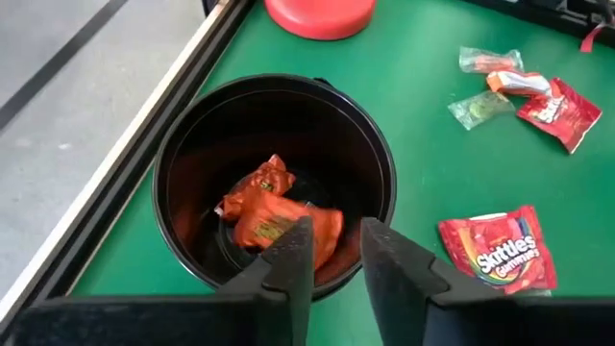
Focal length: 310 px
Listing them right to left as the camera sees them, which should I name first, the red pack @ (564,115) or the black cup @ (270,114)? The red pack.
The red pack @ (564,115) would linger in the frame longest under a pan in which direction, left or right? Right.
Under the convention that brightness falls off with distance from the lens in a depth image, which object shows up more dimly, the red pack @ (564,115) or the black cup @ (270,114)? The red pack.
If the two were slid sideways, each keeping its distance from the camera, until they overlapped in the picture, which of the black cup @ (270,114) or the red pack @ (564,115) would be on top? The black cup.
